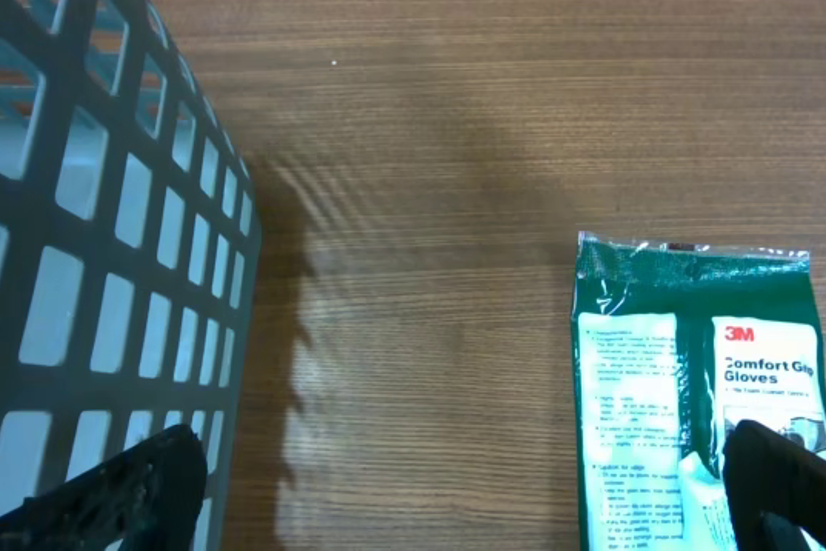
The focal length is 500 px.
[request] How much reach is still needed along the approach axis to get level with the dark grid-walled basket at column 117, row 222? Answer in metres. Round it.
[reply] 0.07 m
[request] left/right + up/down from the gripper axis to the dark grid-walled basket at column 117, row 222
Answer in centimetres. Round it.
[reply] 10 cm to the left; 2 cm up
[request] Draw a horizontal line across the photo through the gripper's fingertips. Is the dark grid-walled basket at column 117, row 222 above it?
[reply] yes
